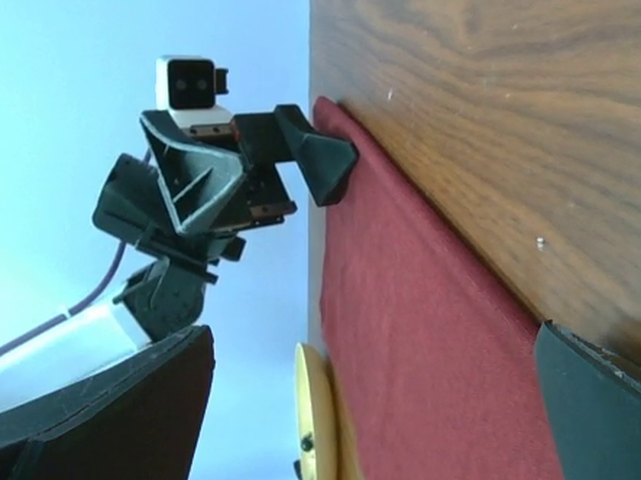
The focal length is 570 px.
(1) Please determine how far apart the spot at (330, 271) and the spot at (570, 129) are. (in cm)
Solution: 44.8 centimeters
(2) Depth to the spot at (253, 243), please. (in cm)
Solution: 82.0 centimeters
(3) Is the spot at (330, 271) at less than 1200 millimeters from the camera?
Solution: yes
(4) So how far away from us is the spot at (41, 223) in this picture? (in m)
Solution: 0.769 meters
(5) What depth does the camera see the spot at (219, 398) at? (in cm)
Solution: 93.4 centimeters
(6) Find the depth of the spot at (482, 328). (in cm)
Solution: 20.7 centimeters
